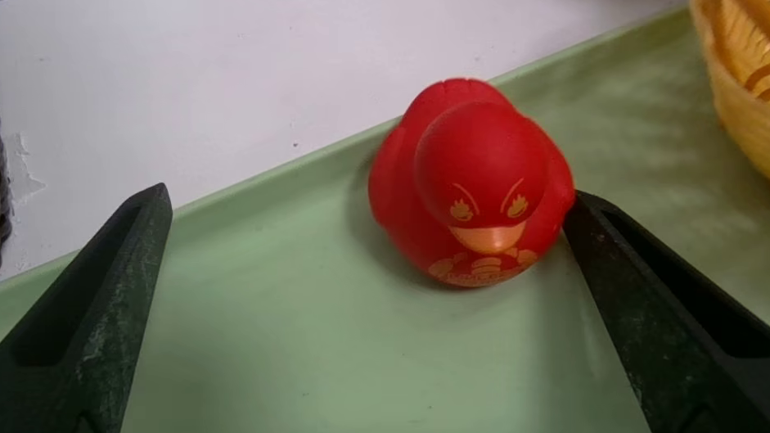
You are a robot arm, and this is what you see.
- Express, in the camera's frame, the shift needed to bring the green tray located at column 345, row 382 to the location of the small red duck located at column 472, row 194: left/right, up/down, forward/back.
A) right 2.4 cm, up 4.2 cm, back 1.9 cm
B) left 2.4 cm, down 4.2 cm, back 1.9 cm
C) left 2.4 cm, up 4.2 cm, back 1.9 cm
D) right 2.4 cm, down 4.2 cm, back 1.9 cm
- A)
- Estimate the width of the small red duck located at column 472, row 194: is it below 7 cm?
A) No
B) Yes
- B)
